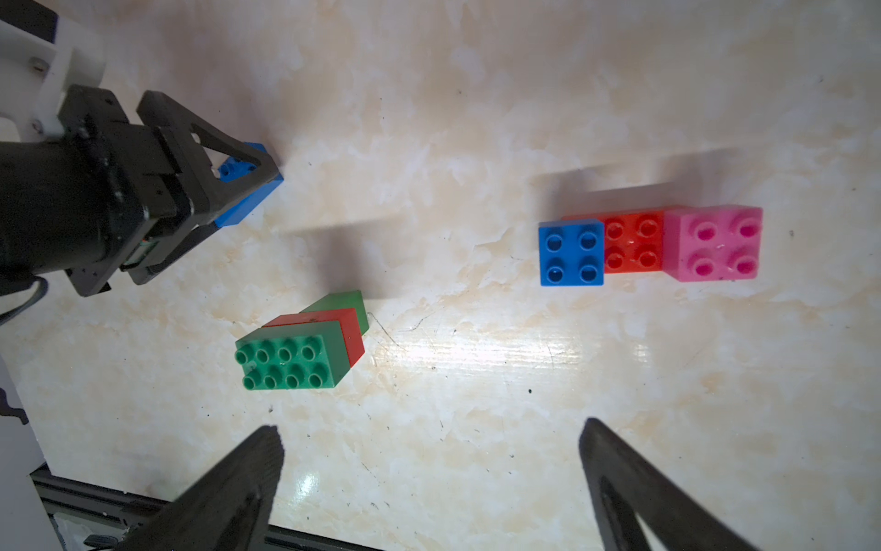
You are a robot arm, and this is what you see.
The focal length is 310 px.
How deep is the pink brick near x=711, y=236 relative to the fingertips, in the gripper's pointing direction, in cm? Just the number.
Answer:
7.5
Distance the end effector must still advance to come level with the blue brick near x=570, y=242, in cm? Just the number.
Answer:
9.1
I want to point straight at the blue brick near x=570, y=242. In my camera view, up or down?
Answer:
up
